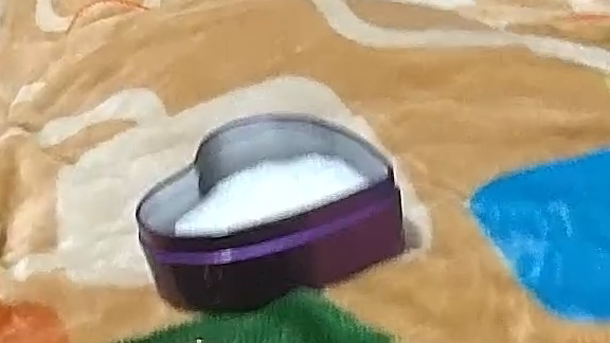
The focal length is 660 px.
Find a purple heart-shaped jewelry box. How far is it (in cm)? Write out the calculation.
Position in the image: (231, 272)
Edges: (141, 245), (392, 170)
Size in pixels = √((392 − 141)² + (245 − 170)²) = 262 px
Actual size ≈ 9.9 cm
Depth = focal length × actual size / size in pixels = 660 × 9.9 / 262 = 24.9 cm
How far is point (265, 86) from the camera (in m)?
0.36
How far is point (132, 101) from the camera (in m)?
0.39
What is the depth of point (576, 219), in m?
0.24
